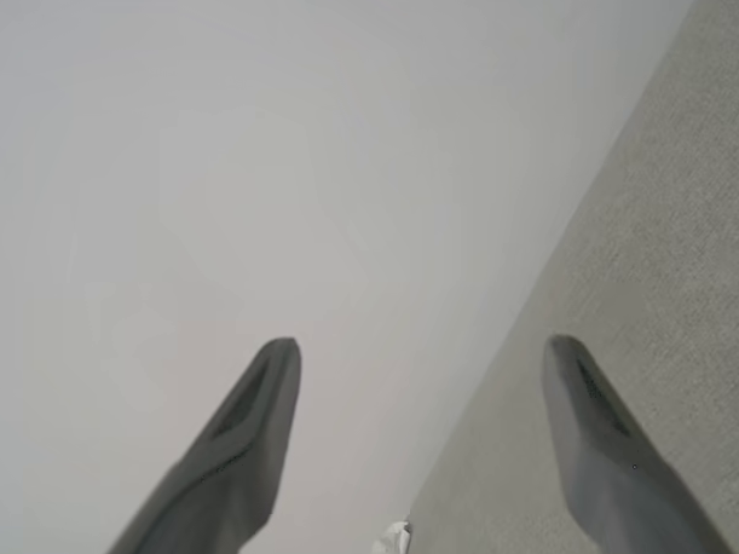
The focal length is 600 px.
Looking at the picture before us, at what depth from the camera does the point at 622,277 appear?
299mm

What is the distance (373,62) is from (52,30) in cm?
26.7

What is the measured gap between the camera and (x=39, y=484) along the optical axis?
2.533 feet

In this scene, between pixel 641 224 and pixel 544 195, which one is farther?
pixel 544 195

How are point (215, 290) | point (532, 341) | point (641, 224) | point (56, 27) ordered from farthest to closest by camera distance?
point (215, 290)
point (56, 27)
point (532, 341)
point (641, 224)

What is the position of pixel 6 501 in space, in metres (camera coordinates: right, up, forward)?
(-0.462, -0.286, 0.794)

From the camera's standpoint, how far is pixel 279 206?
22.56 inches

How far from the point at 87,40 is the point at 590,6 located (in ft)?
1.36

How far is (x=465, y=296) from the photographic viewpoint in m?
0.61

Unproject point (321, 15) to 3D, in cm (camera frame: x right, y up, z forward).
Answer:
(-3.9, 21.4, 48.1)

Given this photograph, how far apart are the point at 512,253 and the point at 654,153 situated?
0.28 metres

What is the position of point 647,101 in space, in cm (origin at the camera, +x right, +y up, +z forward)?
(16.0, 10.1, 32.9)

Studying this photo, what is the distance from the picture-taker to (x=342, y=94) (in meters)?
0.51

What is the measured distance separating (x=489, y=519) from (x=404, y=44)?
1.206 ft

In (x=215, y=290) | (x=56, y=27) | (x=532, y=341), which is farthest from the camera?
(x=215, y=290)

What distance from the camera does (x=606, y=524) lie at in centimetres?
8.1

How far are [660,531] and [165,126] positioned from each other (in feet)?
1.77

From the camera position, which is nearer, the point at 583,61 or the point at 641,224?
the point at 641,224

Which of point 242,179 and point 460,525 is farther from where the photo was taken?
point 242,179

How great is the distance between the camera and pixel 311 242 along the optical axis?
59.0 cm

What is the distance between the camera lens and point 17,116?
521 millimetres

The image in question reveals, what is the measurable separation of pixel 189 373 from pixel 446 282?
0.30m

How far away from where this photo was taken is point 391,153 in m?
0.54
